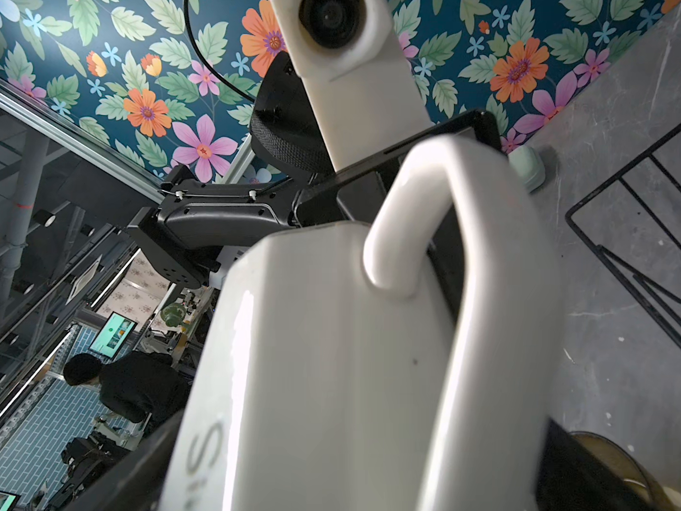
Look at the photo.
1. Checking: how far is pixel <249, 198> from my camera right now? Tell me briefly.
Estimated at 31.7 cm.
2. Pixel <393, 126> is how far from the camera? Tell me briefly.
Around 14.2 cm.
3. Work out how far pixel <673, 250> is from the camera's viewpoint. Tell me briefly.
Its depth is about 30.4 cm.
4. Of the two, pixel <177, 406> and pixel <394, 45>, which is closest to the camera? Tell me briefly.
Pixel <394, 45>, it seems.
